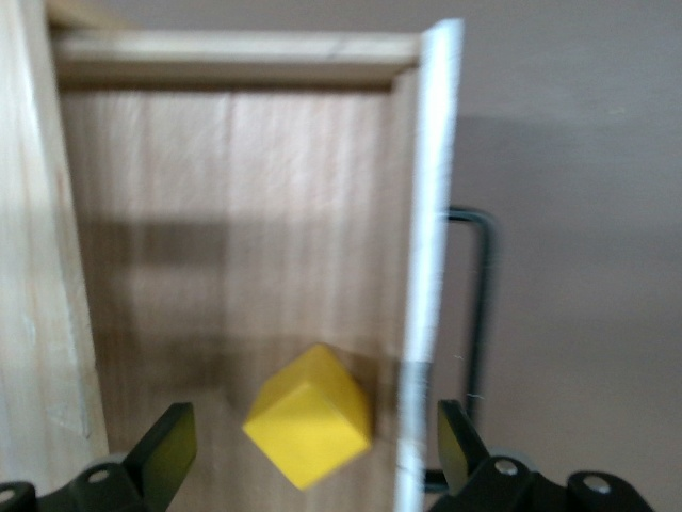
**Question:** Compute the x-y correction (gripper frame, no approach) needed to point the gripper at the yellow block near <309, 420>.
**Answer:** 0.7 centimetres left, 3.2 centimetres down

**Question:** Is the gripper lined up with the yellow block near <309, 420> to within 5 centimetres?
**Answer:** Yes

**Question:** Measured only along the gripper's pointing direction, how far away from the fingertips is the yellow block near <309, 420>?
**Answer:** Around 4.9 centimetres

